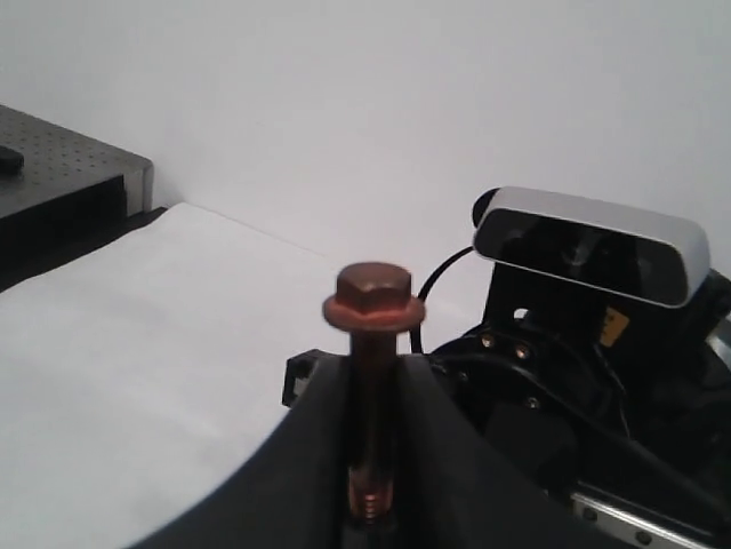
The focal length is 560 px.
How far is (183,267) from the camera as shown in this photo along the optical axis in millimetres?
680

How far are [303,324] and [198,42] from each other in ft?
1.235

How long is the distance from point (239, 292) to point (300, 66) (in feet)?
0.914

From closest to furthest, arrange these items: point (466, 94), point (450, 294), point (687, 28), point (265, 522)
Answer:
point (265, 522) → point (687, 28) → point (466, 94) → point (450, 294)

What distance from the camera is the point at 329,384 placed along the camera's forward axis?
3.96 inches

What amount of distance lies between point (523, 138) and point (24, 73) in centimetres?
71.1

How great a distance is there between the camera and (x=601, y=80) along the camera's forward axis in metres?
0.571

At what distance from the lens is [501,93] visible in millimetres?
609

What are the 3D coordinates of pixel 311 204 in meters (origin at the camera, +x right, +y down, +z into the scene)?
(-0.074, -0.061, 0.751)

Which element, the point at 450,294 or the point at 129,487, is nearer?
the point at 129,487

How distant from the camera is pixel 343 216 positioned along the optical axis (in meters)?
0.742

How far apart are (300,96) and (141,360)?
1.172ft

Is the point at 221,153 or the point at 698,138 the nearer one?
the point at 698,138

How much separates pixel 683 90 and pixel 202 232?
1.901ft

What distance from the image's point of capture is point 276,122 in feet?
2.362

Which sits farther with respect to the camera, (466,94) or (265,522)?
(466,94)

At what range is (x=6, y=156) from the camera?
2.179ft

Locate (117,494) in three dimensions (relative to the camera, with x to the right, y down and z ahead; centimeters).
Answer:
(-19.0, 18.6, 43.4)

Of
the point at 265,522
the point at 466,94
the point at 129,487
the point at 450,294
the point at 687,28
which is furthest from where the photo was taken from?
the point at 450,294

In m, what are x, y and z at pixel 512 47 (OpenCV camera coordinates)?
(0.151, -0.209, 0.586)

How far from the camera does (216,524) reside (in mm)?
62

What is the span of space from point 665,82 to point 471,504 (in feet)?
1.944

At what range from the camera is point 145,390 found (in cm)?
51.5
